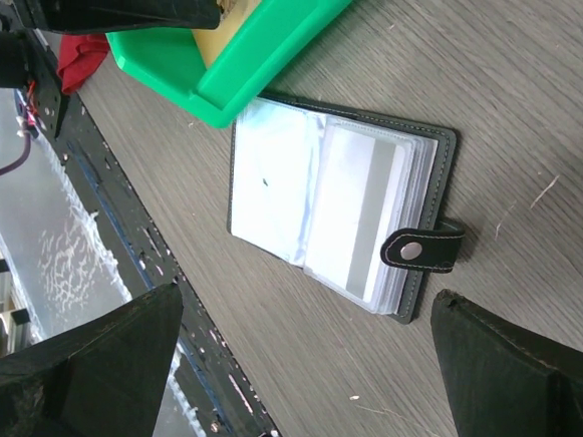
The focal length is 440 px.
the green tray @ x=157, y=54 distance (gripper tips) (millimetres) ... 175
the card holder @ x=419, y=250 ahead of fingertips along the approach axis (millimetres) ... 36
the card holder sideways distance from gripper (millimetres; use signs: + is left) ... -49
